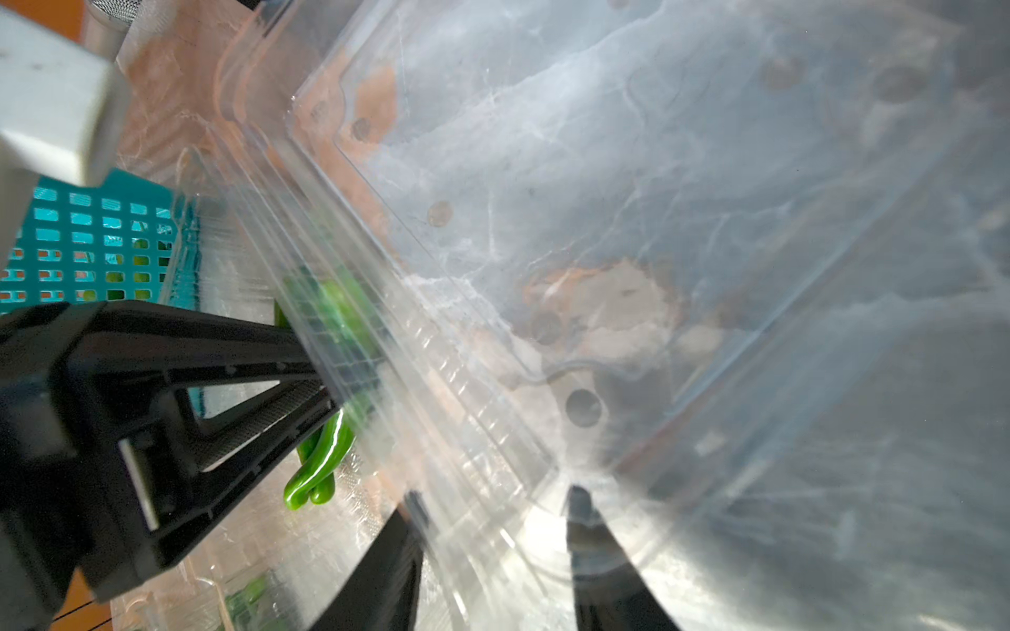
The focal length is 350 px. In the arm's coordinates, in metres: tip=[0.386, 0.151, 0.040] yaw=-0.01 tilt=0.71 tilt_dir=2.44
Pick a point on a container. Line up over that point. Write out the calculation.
Container: at (660, 220)
Spot straight below the gripper: (542, 467)
Gap right in the image ≈ 0.035 m
Gap up in the image ≈ 0.073 m
Image right, in the arm's axes = (cos(yaw), sin(yaw)) = (cos(-0.01), sin(-0.01)) = (1.000, -0.010)
Image up, in the arm's axes = (-sin(yaw), cos(yaw)) = (0.010, 1.000)
Move = gap right * image right + gap up * image up = 0.035 * (1.000, -0.010) + 0.073 * (0.010, 1.000) = (0.036, 0.073) m
Goal = tip + move = (0.386, 0.151) + (0.036, 0.073) = (0.422, 0.224) m
Length of the move = sqrt(0.036^2 + 0.073^2) = 0.081 m
Lined up before the move (within 0.02 m)? 0.081 >= 0.02, so no
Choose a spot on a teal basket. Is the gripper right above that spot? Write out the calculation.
Teal basket: at (96, 237)
Spot straight below the gripper: (542, 467)
Gap right in the image ≈ -0.281 m
Gap up in the image ≈ 0.085 m
Image right, in the arm's axes = (cos(yaw), sin(yaw)) = (cos(-0.01), sin(-0.01)) = (1.000, -0.010)
Image up, in the arm's axes = (-sin(yaw), cos(yaw)) = (0.010, 1.000)
Move = gap right * image right + gap up * image up = -0.281 * (1.000, -0.010) + 0.085 * (0.010, 1.000) = (-0.280, 0.088) m
Goal = tip + move = (0.386, 0.151) + (-0.280, 0.088) = (0.106, 0.239) m
Length of the move = sqrt((-0.280)^2 + 0.088^2) = 0.294 m
Lined up (within 0.02 m)? 0.294 >= 0.02, so no
